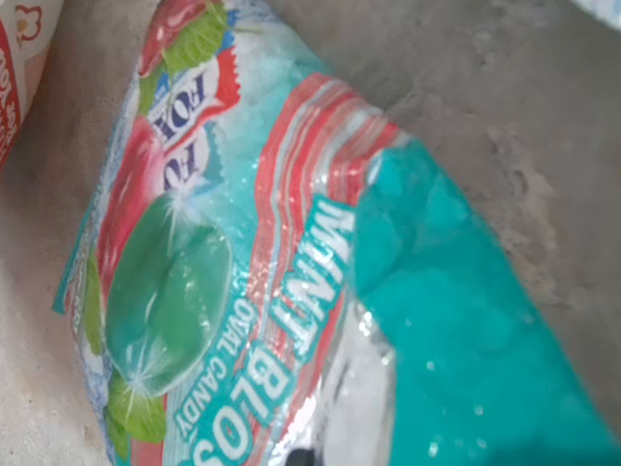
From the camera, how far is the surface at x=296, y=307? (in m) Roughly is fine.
0.09 meters
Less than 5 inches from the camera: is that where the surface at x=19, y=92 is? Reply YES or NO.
NO
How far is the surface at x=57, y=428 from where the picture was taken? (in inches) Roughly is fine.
10 inches
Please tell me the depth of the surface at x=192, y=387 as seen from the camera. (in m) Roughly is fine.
0.11 meters
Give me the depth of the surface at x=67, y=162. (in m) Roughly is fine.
0.23 meters
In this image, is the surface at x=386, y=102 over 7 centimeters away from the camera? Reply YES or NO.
YES
